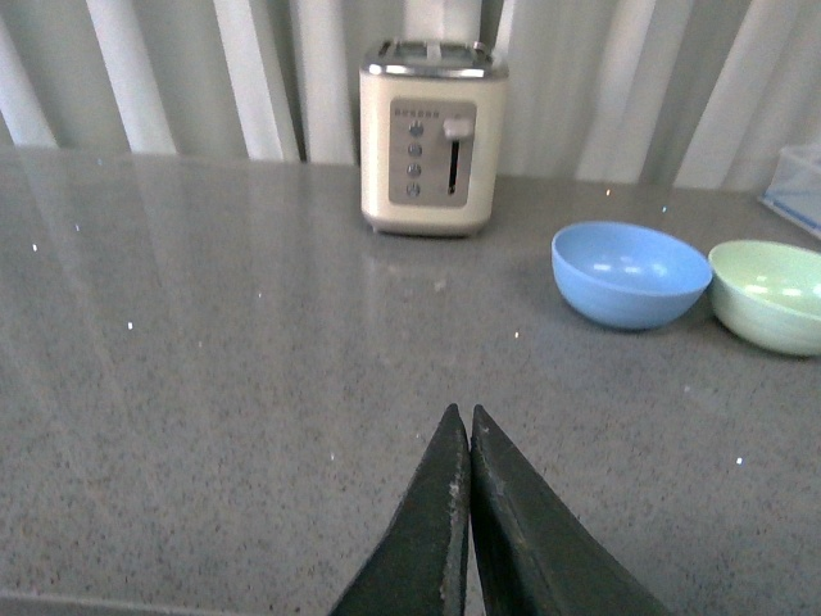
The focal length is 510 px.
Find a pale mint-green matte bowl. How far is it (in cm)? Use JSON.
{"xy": [783, 324], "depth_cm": 39.4}
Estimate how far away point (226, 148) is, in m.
0.822
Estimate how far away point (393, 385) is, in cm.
37.5
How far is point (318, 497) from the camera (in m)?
0.294
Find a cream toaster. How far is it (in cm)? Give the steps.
Location: (431, 95)
Endpoints: (361, 135), (500, 140)
Size in the image = √((500 − 361)² + (140 − 135)²) = 139 px
Physical size ≈ 14.2 cm
Depth = focal length × physical size / size in the image = 510 × 14.2 / 139 = 52.1 cm
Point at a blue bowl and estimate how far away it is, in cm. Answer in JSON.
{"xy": [631, 276], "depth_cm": 50.1}
